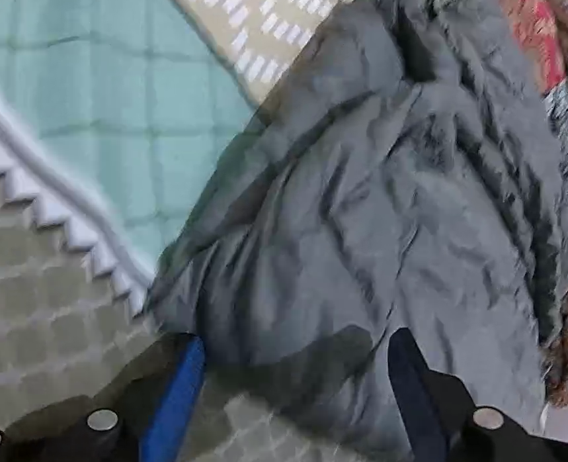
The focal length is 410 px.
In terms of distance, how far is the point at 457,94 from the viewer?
0.248 m

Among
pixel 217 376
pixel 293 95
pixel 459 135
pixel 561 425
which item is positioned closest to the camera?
pixel 217 376

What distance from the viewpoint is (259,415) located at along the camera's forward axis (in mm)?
139

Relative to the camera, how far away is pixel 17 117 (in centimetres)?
8.6

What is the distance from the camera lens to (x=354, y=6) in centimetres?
21.0

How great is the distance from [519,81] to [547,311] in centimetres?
26.1

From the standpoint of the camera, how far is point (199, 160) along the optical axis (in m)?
0.135

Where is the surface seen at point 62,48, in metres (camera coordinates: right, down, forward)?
(-0.064, -0.052, 0.096)

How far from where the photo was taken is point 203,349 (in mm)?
120

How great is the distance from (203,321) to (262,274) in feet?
0.076

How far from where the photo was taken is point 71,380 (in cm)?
9.1

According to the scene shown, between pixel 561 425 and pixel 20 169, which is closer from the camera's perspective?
pixel 20 169

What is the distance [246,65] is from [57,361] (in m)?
0.128

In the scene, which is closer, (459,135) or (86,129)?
(86,129)

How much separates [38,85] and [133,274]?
60 mm

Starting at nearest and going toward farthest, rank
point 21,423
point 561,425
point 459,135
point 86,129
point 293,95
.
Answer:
point 21,423 → point 86,129 → point 293,95 → point 459,135 → point 561,425

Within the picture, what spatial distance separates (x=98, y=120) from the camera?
0.105 metres

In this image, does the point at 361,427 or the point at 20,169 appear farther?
the point at 361,427

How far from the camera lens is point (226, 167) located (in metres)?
0.144

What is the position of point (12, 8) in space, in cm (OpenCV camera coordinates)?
(-7.6, -6.2, 8.3)

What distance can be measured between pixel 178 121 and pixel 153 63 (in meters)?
0.022

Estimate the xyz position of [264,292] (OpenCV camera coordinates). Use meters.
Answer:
(-0.006, 0.018, 0.120)
